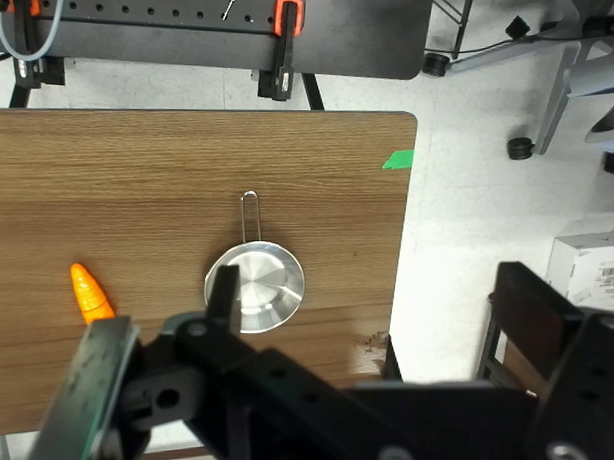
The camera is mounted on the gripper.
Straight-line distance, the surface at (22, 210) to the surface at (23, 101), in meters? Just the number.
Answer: 0.347
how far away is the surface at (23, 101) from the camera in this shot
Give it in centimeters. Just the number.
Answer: 78.0
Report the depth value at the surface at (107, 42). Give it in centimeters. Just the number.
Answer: 47.8
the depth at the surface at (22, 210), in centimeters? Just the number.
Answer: 53.6
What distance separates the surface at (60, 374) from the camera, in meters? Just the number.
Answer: 0.627
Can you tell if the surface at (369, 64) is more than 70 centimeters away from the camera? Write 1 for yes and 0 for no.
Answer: 0
